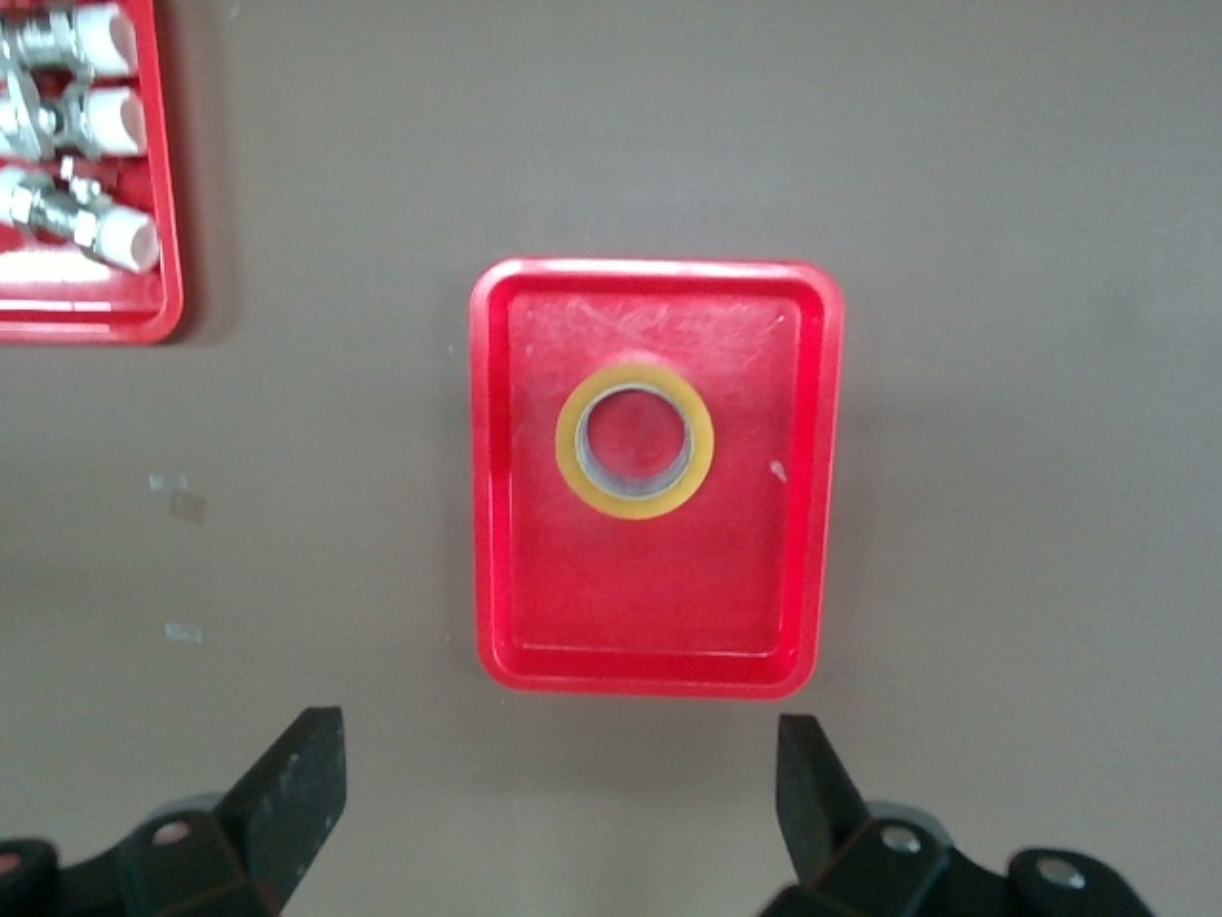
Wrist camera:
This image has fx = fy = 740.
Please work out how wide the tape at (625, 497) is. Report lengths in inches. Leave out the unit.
4.4
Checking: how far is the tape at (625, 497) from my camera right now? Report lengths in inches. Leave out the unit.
20.9
